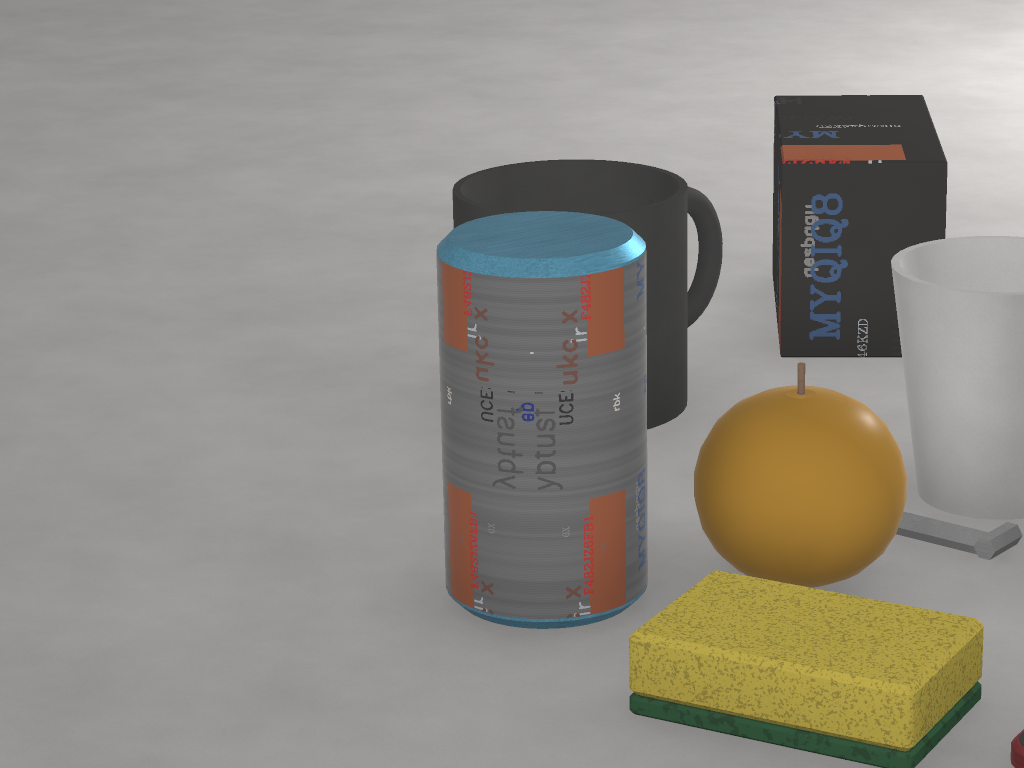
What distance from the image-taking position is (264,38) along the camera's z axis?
1.843m

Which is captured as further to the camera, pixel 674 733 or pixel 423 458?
pixel 423 458

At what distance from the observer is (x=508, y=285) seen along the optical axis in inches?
33.66

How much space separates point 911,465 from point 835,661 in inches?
9.61

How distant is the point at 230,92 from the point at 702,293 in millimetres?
611

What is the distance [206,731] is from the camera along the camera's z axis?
32.46 inches

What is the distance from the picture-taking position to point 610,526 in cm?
88.5

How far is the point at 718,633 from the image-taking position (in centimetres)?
82.0

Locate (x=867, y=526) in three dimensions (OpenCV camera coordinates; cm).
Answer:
(11.3, 4.5, 89.4)

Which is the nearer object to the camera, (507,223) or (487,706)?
(487,706)

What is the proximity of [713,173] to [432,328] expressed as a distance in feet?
0.999

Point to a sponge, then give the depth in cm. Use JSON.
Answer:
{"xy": [807, 669], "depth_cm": 79.6}

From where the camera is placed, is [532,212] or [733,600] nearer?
[733,600]

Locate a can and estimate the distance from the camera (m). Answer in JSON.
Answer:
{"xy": [544, 417], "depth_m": 0.866}

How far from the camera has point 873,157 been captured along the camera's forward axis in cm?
113.8

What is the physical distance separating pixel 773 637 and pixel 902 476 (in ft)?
0.370

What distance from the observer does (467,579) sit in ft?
2.939

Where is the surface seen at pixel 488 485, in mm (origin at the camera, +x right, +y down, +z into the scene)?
(-7, 32, 879)

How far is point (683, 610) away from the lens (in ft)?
2.747
